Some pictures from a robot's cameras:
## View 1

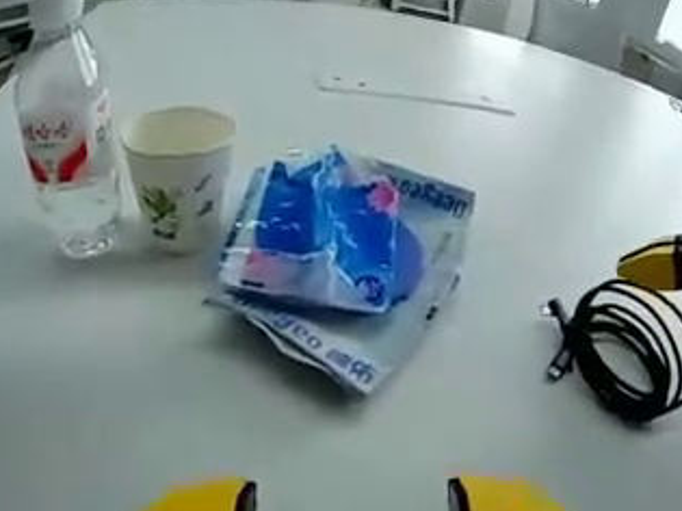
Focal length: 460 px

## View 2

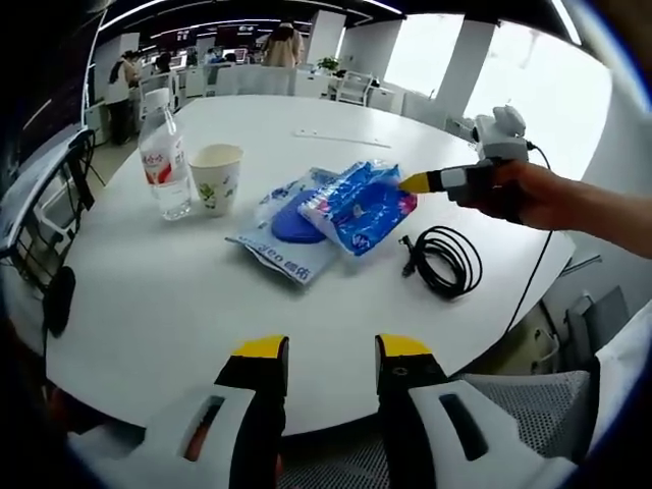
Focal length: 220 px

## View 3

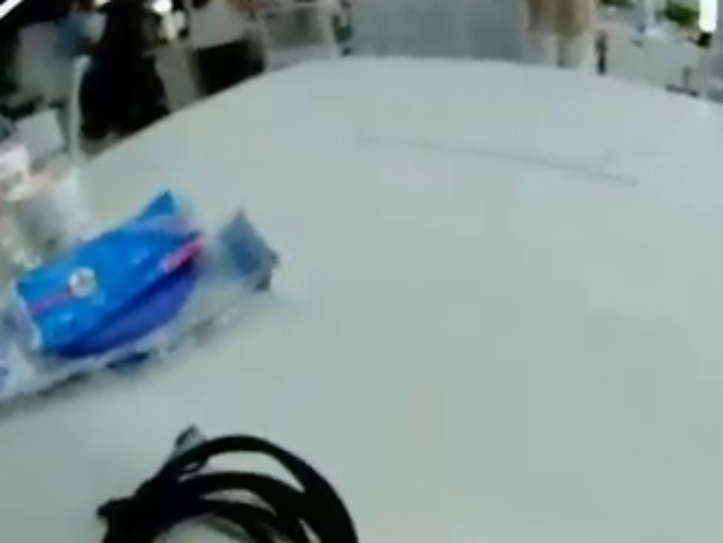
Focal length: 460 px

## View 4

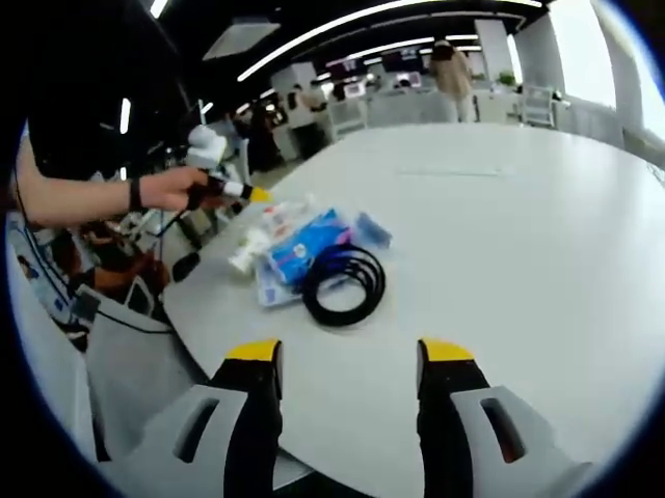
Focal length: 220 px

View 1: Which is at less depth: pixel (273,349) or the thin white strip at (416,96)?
The nearer one is pixel (273,349).

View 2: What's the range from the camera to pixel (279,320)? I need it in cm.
Maybe 19.3 centimetres.

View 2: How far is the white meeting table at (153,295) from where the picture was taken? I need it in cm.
Its depth is about 16.7 centimetres.

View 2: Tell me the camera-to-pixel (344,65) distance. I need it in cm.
395.4 centimetres.

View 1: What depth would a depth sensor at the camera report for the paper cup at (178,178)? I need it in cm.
Roughly 25.3 centimetres from the viewpoint.

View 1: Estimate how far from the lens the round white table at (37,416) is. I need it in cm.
Maybe 19.1 centimetres.

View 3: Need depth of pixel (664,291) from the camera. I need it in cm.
Roughly 24.7 centimetres from the viewpoint.

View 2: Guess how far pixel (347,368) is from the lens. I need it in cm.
About 17.5 centimetres.

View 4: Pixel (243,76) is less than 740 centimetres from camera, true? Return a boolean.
true

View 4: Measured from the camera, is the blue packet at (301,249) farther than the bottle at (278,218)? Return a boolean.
false

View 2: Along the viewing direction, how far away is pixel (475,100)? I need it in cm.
That's 189.5 centimetres.

